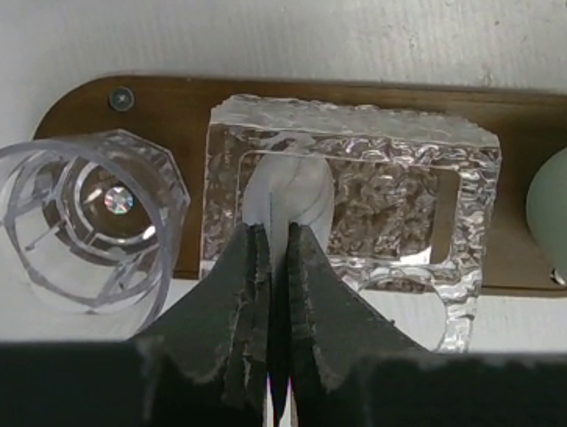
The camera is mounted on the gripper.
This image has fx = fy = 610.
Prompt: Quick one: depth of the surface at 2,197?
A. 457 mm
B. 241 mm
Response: B

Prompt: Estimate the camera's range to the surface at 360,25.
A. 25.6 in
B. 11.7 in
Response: B

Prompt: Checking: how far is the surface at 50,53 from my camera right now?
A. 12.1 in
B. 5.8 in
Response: A

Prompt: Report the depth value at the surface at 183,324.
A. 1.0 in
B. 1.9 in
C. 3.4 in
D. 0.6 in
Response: C

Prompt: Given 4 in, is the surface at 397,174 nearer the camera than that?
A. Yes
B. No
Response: B

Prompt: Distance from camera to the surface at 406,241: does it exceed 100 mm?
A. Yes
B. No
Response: A

